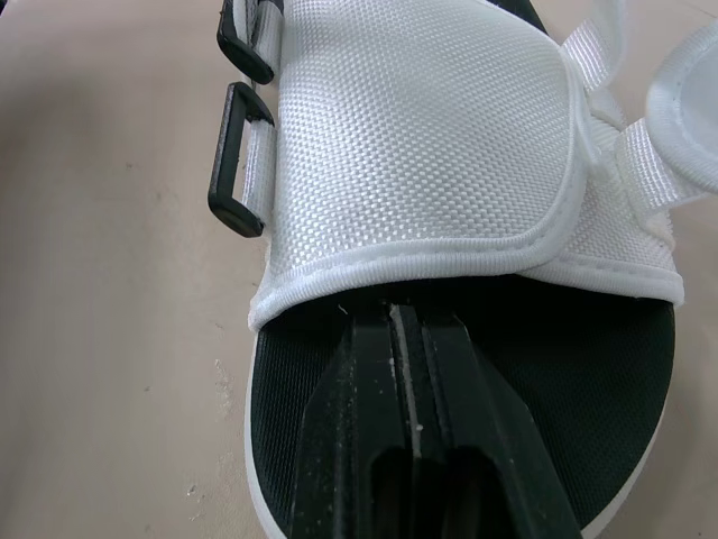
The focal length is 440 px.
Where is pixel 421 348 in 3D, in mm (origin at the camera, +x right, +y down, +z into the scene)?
(9, 12, 69)

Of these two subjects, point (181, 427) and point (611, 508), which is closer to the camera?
point (611, 508)

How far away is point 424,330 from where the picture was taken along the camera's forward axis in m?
0.072

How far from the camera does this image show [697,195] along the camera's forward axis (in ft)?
0.297

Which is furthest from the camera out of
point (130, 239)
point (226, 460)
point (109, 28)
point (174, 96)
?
point (109, 28)

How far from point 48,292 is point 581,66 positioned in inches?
7.25

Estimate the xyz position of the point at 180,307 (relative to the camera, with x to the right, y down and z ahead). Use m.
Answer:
(-0.057, 0.011, 0.137)

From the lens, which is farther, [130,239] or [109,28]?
[109,28]

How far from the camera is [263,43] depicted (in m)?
0.111

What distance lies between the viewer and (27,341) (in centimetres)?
13.3

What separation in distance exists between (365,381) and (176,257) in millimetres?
109

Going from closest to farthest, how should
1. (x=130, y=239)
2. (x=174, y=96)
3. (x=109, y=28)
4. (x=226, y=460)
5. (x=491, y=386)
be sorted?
1. (x=491, y=386)
2. (x=226, y=460)
3. (x=130, y=239)
4. (x=174, y=96)
5. (x=109, y=28)

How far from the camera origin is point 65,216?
0.542 ft

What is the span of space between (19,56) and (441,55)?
265mm

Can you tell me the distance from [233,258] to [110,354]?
1.82 inches

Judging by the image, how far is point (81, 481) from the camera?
10.7 cm

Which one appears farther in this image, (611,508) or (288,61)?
(288,61)

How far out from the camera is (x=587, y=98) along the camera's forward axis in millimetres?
125

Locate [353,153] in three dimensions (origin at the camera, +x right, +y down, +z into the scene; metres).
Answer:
(-0.001, -0.025, 0.093)

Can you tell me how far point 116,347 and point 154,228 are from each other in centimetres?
4.8

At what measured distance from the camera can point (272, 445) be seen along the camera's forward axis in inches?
3.53

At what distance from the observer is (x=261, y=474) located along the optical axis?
3.47 inches
